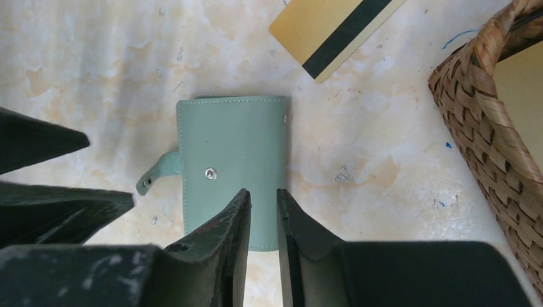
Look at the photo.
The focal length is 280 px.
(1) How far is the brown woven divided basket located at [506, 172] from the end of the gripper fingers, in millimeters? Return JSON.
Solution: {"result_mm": 102}
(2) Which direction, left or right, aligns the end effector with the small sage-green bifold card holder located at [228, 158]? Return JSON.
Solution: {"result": "left"}
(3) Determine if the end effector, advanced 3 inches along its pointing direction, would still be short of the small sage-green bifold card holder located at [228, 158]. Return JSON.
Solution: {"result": false}
